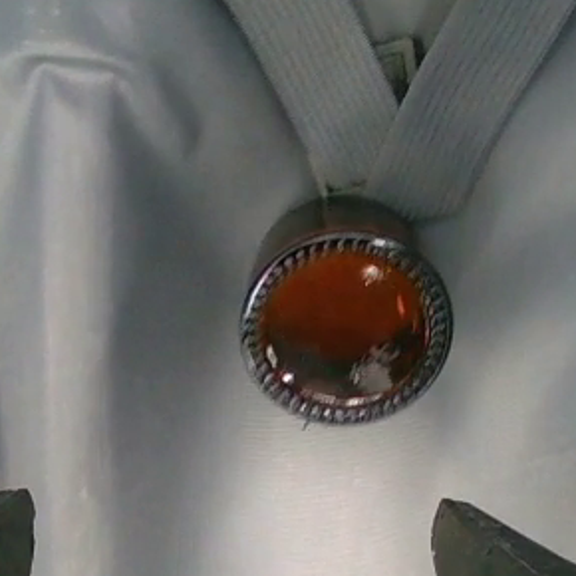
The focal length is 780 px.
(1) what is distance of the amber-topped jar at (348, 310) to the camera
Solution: 16.9 cm
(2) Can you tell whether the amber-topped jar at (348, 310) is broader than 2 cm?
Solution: yes
